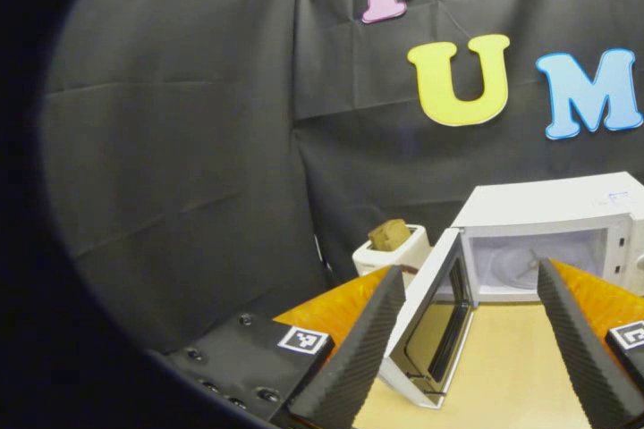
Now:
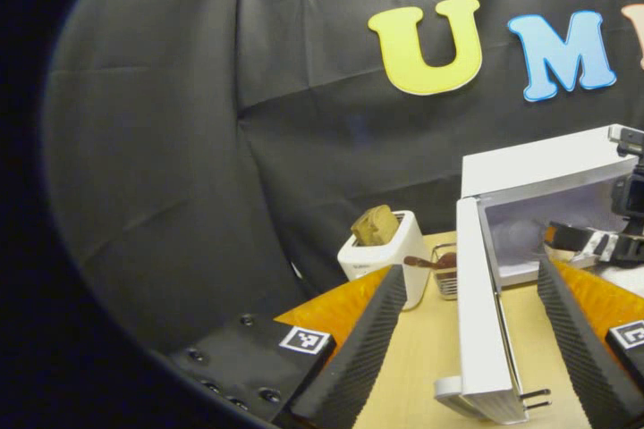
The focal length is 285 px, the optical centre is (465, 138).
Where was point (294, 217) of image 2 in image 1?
[331, 216]
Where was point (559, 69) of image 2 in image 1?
[584, 109]
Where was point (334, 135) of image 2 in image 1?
[372, 153]
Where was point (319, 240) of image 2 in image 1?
[350, 239]
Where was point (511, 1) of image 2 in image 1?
[542, 37]
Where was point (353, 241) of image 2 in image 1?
[368, 245]
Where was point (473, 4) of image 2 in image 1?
[503, 41]
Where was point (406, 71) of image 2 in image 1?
[438, 103]
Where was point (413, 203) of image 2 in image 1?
[432, 218]
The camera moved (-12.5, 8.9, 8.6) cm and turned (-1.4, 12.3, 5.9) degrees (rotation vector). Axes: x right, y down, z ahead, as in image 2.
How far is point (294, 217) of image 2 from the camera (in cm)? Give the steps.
Same point in image 1: (331, 216)
Lens distortion: too large to triangulate
Estimated depth ≈ 77.9 cm
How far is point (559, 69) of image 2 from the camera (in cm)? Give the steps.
Same point in image 1: (584, 109)
Lens distortion: too large to triangulate
Estimated depth ≈ 89.3 cm
